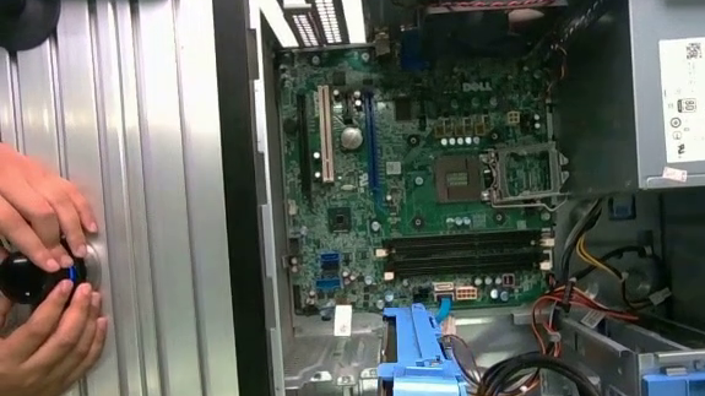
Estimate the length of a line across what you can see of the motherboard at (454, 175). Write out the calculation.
Real span ≈ 24.6 cm
Opposite edges: (285, 182), (561, 172)
Apparent span = √((561 − 285)² + (182 − 172)²) = 276 px
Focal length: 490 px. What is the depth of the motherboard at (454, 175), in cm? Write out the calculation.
Depth = focal length × real span ÷ apparent span = 490 × 24.6 ÷ 276 = 43.7 cm
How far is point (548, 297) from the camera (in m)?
0.425
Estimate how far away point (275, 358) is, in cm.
29.8
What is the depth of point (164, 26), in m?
0.459
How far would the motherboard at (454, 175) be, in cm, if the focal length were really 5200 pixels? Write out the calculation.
Depth = focal length × real span ÷ apparent span = 5200 × 24.6 ÷ 276 = 463.5 cm
